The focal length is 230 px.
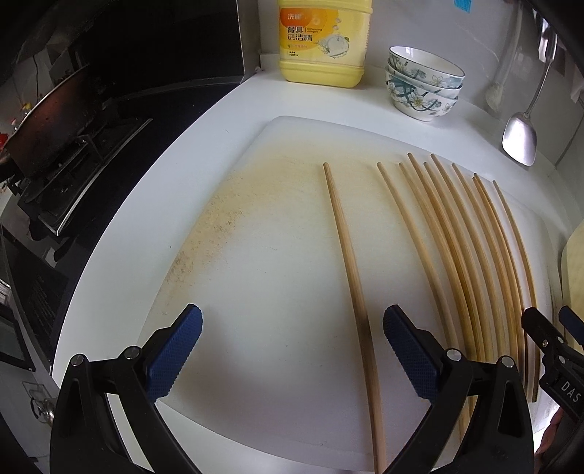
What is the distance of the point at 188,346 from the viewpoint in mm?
90

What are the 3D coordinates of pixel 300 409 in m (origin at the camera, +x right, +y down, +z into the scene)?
(0.005, 0.086, 0.093)

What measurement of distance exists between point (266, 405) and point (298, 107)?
312 millimetres

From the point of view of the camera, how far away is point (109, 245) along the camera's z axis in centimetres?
15.7

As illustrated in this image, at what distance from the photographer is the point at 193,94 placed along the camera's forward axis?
0.313 m

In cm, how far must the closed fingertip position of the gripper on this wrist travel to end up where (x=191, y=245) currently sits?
7.7

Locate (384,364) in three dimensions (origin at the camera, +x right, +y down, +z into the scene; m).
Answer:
(0.051, 0.066, 0.103)

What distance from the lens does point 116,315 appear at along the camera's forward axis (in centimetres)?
12.4

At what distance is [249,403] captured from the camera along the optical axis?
94 mm

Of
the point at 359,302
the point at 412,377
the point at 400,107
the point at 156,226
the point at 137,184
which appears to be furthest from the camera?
the point at 400,107

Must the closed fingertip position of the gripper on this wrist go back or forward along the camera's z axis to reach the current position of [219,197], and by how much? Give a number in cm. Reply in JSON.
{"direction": "forward", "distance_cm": 3.1}

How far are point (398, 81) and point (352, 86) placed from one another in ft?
0.333

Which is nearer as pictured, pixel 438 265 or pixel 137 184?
pixel 438 265

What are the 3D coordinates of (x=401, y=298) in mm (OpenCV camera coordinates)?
(66, 33, 121)

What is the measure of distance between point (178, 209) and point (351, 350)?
168mm

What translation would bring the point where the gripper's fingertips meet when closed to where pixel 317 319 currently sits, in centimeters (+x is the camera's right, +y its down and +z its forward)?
(1.4, 0.7, -1.3)

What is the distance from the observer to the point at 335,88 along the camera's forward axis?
301 mm

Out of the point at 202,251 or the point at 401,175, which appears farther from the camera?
the point at 401,175

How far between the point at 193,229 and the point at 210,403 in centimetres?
11.4

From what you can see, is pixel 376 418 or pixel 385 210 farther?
pixel 385 210

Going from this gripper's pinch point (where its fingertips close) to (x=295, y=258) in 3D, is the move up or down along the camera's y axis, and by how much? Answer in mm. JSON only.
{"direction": "up", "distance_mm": 26}

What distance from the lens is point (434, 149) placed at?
0.717 feet

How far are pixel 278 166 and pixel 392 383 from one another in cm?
17.5

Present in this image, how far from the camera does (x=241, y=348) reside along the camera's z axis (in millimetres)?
110

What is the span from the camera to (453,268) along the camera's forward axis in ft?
0.410

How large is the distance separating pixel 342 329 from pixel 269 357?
0.042 m

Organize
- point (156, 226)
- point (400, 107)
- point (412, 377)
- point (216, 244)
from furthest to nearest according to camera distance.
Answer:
point (400, 107) → point (156, 226) → point (216, 244) → point (412, 377)
